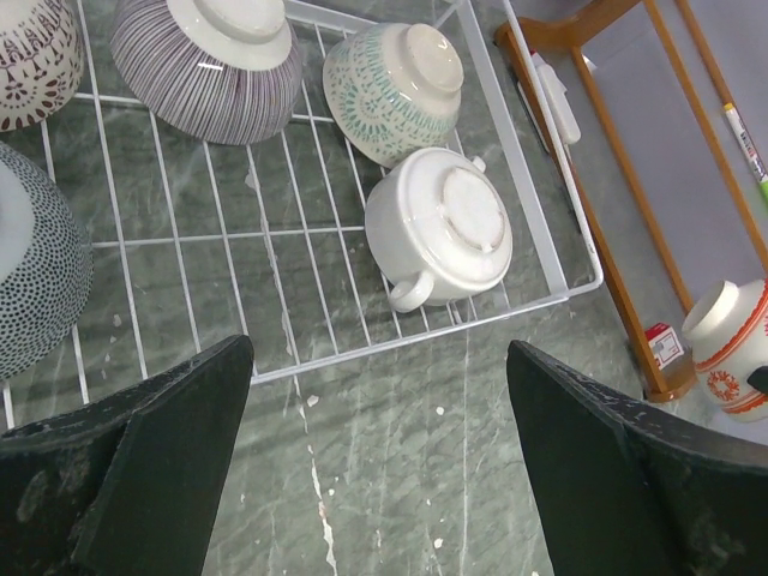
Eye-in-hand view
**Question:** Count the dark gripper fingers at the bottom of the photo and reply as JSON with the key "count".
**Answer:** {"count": 2}

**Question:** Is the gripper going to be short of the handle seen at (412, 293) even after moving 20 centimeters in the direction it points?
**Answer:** No

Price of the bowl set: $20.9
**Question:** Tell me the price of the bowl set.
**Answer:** The bowl set costs $20.9.

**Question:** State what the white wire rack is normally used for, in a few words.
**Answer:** Holding or drying dishes

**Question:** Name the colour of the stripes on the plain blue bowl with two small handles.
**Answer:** The bowl with two small handles is plain white, not blue, and it has no stripes.

